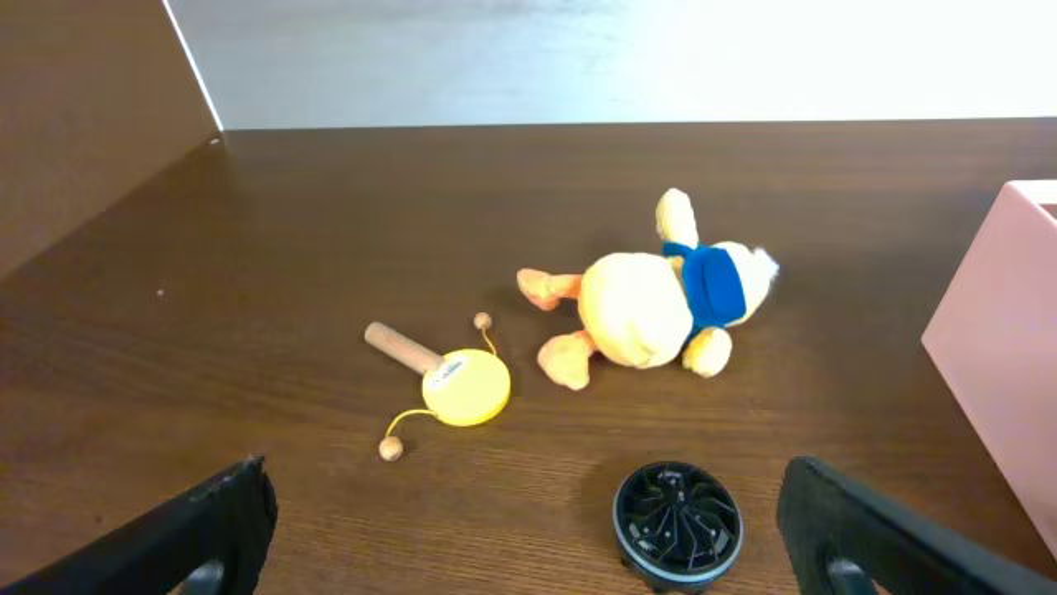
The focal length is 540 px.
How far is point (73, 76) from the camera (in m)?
0.51
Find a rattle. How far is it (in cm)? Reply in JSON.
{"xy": [468, 374], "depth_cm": 30.8}
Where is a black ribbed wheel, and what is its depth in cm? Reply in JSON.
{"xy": [677, 518], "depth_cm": 21.8}
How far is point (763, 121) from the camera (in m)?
0.57
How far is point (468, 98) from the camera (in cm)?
61.3
